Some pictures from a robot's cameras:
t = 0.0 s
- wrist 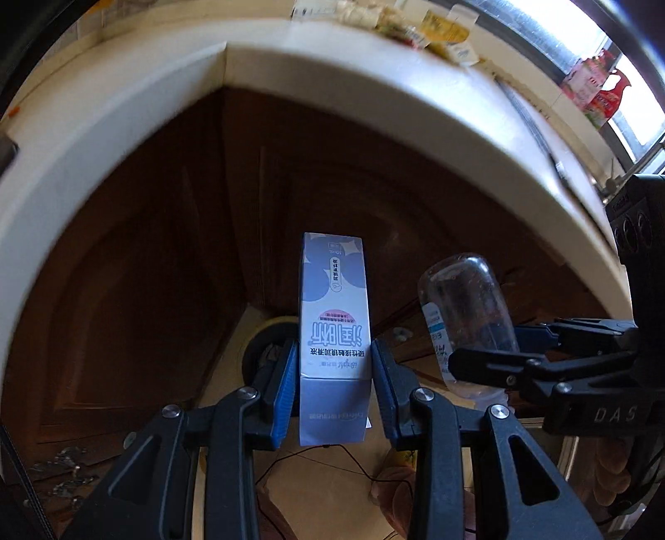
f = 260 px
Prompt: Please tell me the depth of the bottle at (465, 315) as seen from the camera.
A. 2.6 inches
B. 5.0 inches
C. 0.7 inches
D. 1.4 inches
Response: B

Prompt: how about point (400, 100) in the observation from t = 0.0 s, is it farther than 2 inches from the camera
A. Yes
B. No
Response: A

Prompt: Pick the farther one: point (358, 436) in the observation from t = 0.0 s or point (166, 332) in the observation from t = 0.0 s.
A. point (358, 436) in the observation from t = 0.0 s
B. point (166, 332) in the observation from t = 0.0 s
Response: B

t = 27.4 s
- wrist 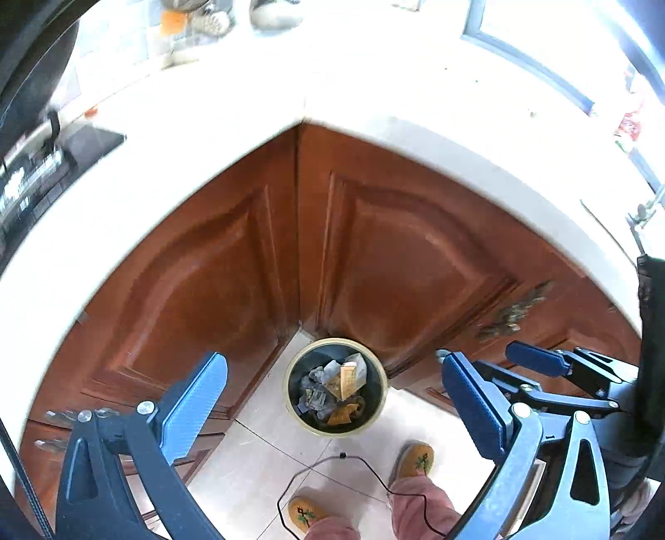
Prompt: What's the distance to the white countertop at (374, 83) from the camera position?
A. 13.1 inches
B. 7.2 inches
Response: B

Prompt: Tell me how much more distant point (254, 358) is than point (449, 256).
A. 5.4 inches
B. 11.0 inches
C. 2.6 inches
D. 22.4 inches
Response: B

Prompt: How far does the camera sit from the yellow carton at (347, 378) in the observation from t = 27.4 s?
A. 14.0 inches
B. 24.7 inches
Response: B

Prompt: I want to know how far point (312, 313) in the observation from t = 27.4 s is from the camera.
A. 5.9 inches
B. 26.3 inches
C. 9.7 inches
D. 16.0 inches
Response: B

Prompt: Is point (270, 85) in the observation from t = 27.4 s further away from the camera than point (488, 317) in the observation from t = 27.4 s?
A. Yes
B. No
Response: B

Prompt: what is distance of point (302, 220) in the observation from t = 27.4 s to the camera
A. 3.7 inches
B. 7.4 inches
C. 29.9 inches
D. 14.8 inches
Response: D

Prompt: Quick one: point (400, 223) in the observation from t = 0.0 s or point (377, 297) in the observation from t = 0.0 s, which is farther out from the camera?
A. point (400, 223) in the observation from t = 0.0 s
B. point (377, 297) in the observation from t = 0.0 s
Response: B

